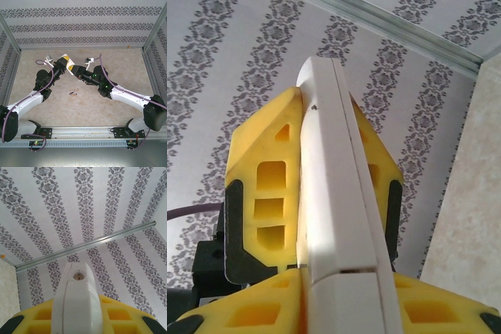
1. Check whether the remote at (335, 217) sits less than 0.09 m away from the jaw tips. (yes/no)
yes
